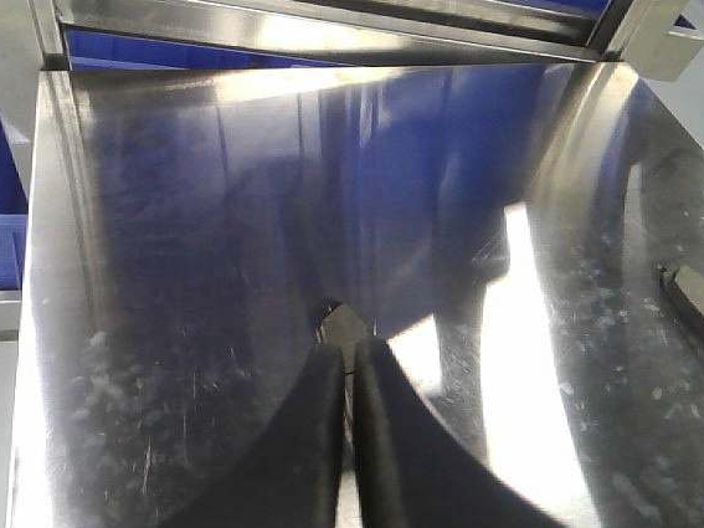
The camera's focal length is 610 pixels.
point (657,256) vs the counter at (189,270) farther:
Point (657,256)
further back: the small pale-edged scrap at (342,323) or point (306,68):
Point (306,68)
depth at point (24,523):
31 centimeters
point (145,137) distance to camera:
49 centimeters
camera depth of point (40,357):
36 centimeters
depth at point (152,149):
48 centimeters
